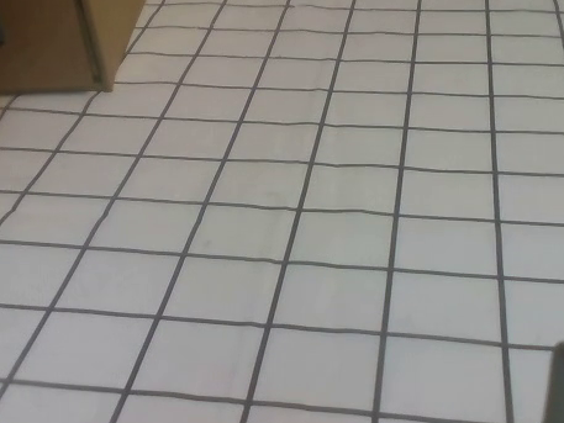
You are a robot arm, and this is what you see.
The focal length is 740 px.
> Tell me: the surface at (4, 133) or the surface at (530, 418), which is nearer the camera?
The surface at (530, 418)
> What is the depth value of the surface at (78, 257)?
13.8 in
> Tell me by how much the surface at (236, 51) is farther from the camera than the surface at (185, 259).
6.4 in
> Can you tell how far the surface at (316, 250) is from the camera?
13.4 in
